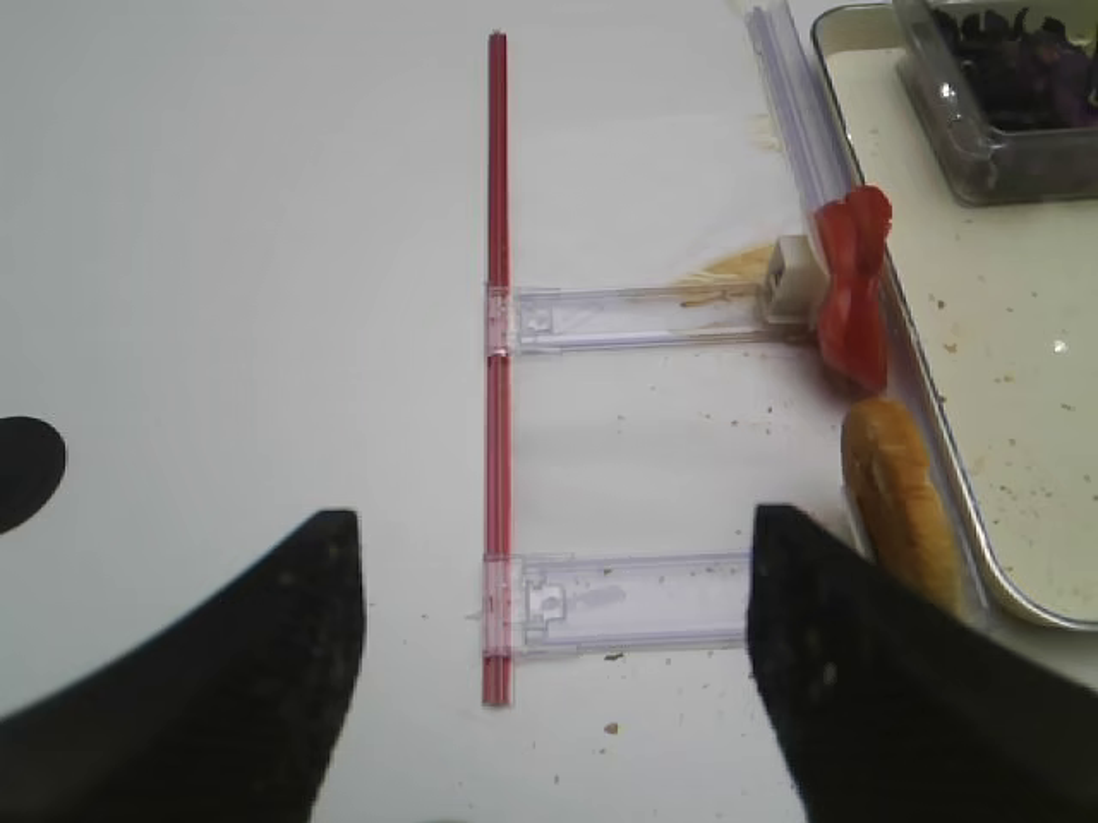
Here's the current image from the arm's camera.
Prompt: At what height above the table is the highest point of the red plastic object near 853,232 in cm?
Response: 6 cm

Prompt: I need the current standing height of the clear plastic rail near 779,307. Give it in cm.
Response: 4 cm

